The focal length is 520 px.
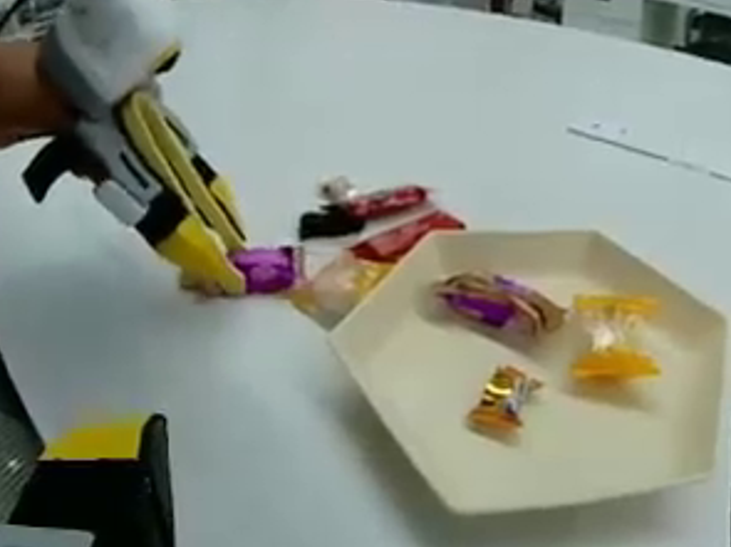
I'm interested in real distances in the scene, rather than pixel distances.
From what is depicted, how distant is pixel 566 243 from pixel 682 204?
0.18m

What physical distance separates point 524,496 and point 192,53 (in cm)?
97.0

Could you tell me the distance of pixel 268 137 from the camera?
0.56 meters

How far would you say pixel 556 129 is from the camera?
0.55 m

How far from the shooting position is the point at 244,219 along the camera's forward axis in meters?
0.43

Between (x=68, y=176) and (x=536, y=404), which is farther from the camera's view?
(x=68, y=176)

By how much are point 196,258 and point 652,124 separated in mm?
555

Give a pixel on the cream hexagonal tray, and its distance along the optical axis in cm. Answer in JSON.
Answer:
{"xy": [514, 491], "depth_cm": 21.8}

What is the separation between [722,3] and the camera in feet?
5.45

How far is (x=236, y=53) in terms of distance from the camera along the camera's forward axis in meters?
0.89

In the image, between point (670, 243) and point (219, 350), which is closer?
point (219, 350)

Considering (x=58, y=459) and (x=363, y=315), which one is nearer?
(x=58, y=459)

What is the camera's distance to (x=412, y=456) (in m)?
0.21

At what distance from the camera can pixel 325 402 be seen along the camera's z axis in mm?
277

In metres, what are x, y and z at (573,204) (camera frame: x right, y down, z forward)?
(0.179, -0.058, 0.425)

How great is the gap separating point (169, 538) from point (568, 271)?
1.017ft

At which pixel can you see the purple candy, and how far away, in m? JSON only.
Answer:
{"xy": [266, 266], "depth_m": 0.345}

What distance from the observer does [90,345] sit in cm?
31.0

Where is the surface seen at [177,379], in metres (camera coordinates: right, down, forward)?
(-0.111, 0.064, 0.290)
